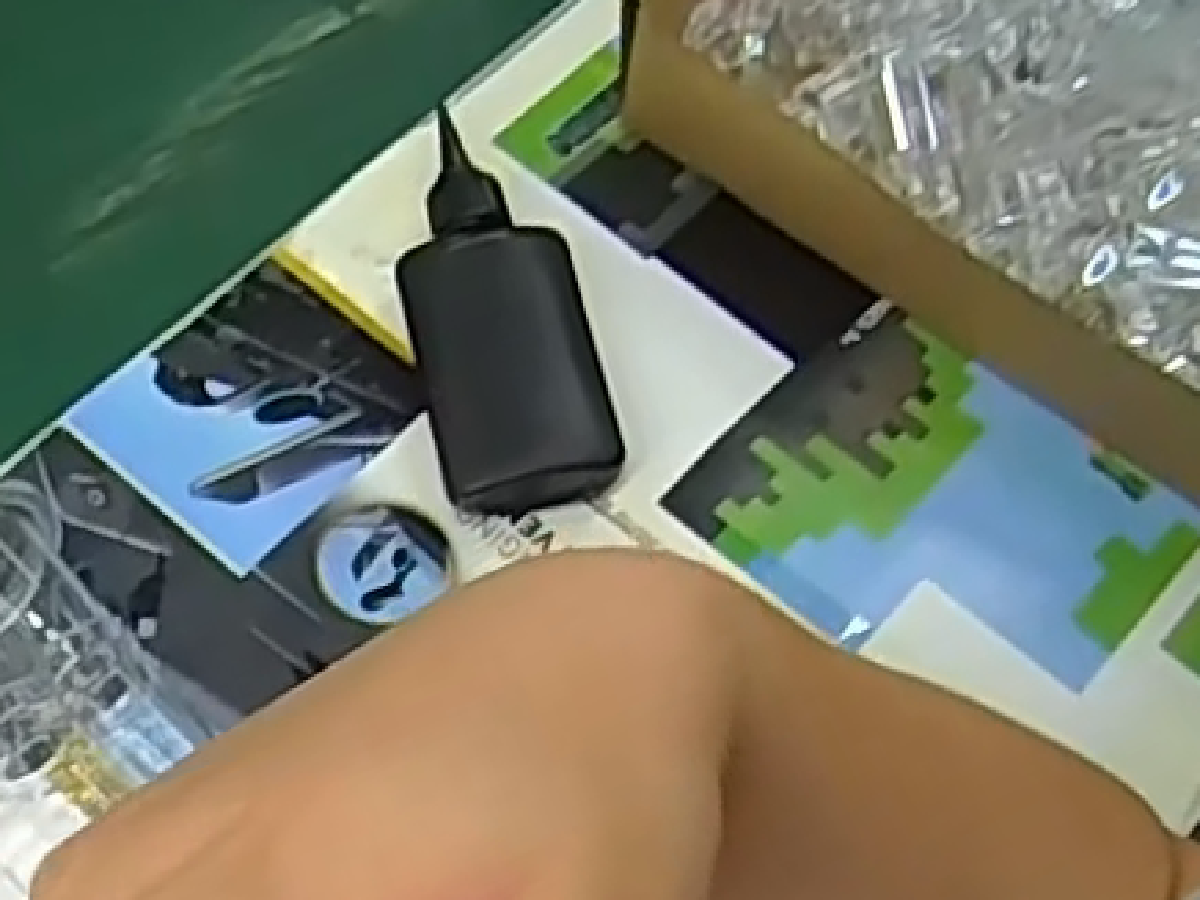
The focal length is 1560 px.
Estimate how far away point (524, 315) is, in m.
0.489
